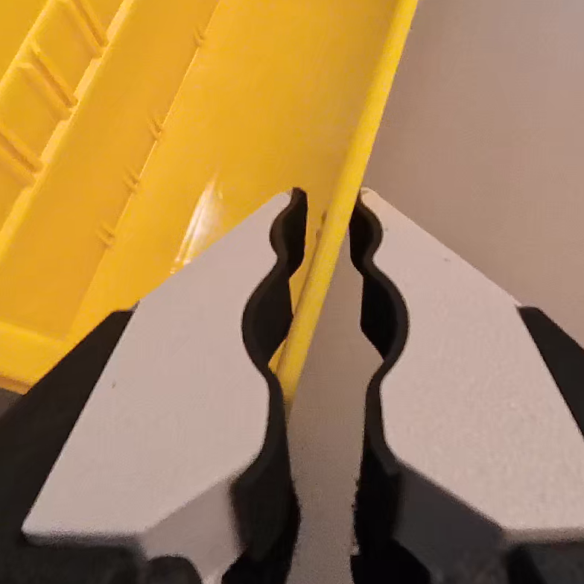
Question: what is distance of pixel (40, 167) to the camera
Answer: 0.173 metres

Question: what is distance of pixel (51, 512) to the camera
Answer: 0.070 metres

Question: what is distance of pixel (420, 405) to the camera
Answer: 0.079 metres

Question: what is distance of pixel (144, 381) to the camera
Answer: 0.085 metres

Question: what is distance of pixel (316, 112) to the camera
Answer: 0.231 metres

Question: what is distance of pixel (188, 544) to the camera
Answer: 0.071 metres

